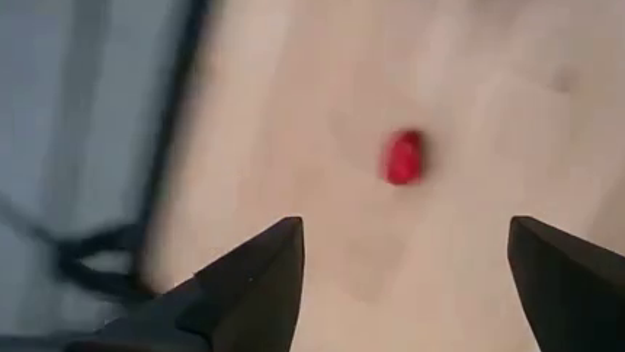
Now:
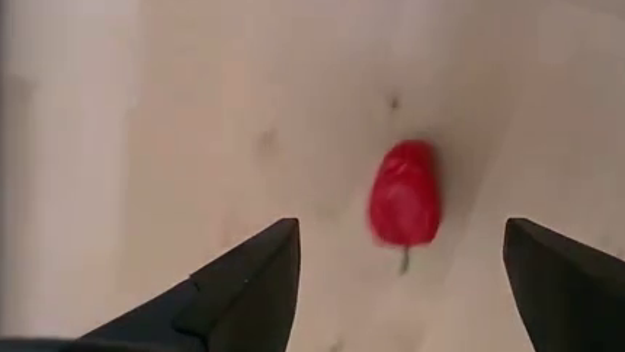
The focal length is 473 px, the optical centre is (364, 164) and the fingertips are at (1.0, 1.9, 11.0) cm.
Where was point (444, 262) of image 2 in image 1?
[425, 198]
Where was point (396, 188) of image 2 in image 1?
[395, 152]
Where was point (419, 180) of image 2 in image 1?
[411, 150]
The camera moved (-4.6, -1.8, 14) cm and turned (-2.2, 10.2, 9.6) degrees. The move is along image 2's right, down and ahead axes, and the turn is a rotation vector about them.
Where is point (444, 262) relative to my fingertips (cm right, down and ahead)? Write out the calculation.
Match in image 1: (425, 198)
Lens distortion: small
Corrected for the turn = (425, 198) rotated by (2.2, -10.2, -9.6) degrees = (344, 176)
Disparity in x = 344 - 444 = -100 px
Pixels from centre = 344 - 364 = -20 px
Depth = (focal length * move right - pixels from centre * move ahead) / disparity = (473 * (-4.6) - (-20) * 14) / (-100) = (-2175.8 - (-280)) / (-100) = -1895.8 / (-100) = 19.0 cm
Right of the camera = (x - centre x) * depth / focal length = (444 - 364) * 19.0 / 473 = 3.2 cm
Down from the camera = (y - centre y) * depth / focal length = (262 - 164) * 19.0 / 473 = 3.9 cm
From the fingertips = (right, down, depth) - fingertips = (3.2, 3.9, 19.0) - (1.0, 1.9, 11.0) = (2.2, 2.0, 8.0) cm
Would the fingertips close on that exact spot? no
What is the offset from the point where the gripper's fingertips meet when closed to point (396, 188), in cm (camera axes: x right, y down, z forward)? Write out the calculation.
Match in image 1: (395, 152)
Lens distortion: small
Corrected for the turn = (395, 152) rotated by (2.2, -10.2, -9.6) degrees = (307, 136)
Disparity in x = 307 - 396 = -89 px
Pixels from centre = 307 - 364 = -57 px
Depth = (focal length * move right - pixels from centre * move ahead) / disparity = (473 * (-4.6) - (-57) * 14) / (-89) = (-2175.8 - (-798)) / (-89) = -1377.8 / (-89) = 15.5 cm
Right of the camera = (x - centre x) * depth / focal length = (396 - 364) * 15.5 / 473 = 1.0 cm
Down from the camera = (y - centre y) * depth / focal length = (188 - 164) * 15.5 / 473 = 0.8 cm
From the fingertips = (right, down, depth) - fingertips = (1.0, 0.8, 15.5) - (1.0, 1.9, 11.0) = (0.0, -1.1, 4.5) cm
Would the fingertips close on that exact spot? no
